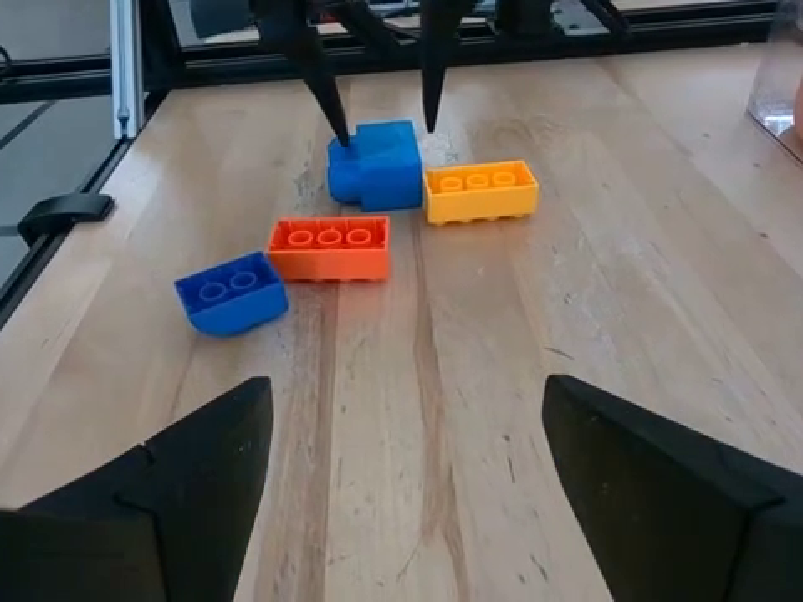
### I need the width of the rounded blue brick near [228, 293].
4.9 cm

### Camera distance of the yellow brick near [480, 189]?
32.1 cm

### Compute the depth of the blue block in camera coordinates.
33.1 cm

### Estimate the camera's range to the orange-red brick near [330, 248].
28.8 cm

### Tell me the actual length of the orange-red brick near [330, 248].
6.5 cm

